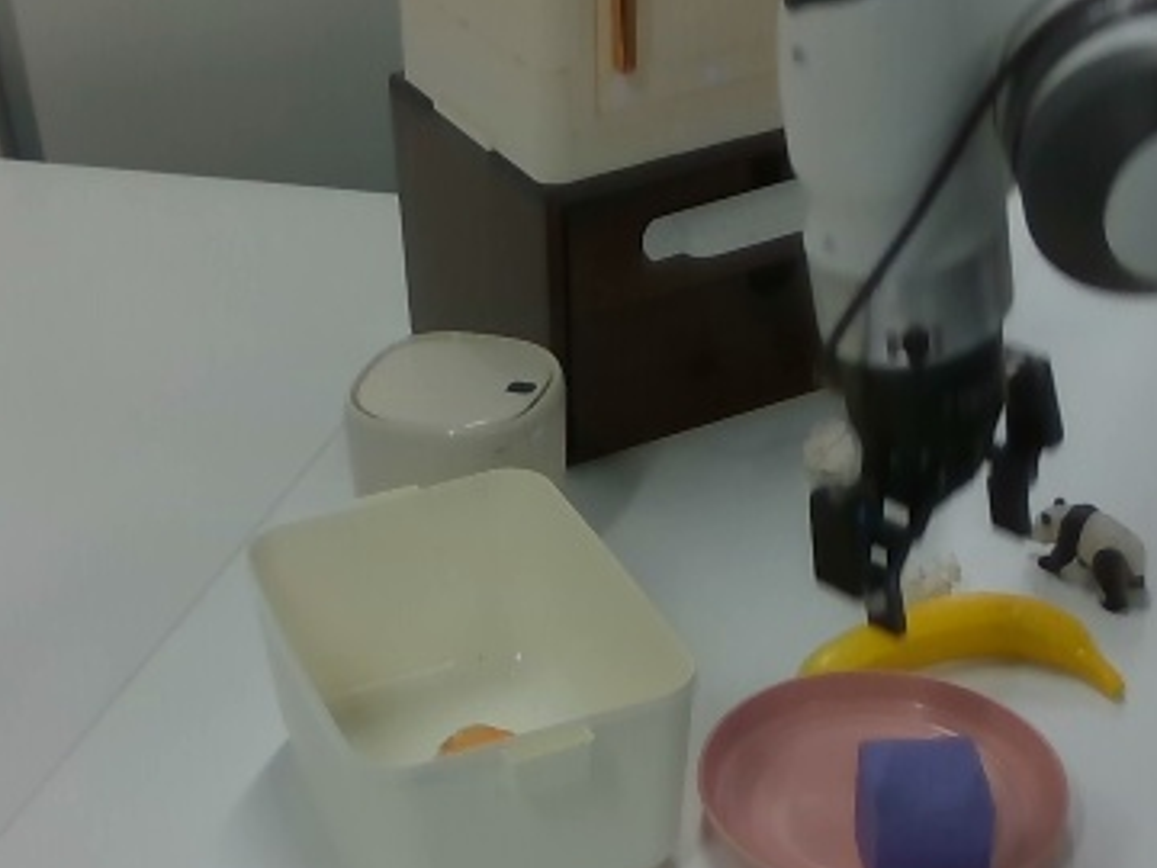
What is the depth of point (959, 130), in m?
0.790
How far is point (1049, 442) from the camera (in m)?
0.981
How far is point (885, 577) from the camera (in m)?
0.946
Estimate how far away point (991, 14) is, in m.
0.777
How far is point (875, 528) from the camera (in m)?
0.950
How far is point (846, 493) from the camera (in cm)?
91.5
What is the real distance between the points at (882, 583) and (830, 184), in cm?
21.5
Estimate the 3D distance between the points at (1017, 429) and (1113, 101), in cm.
29.8
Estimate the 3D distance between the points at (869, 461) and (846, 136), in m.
0.182
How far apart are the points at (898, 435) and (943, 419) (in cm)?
2.2
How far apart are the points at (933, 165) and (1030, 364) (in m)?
0.183
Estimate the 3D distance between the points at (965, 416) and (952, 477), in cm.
4.9
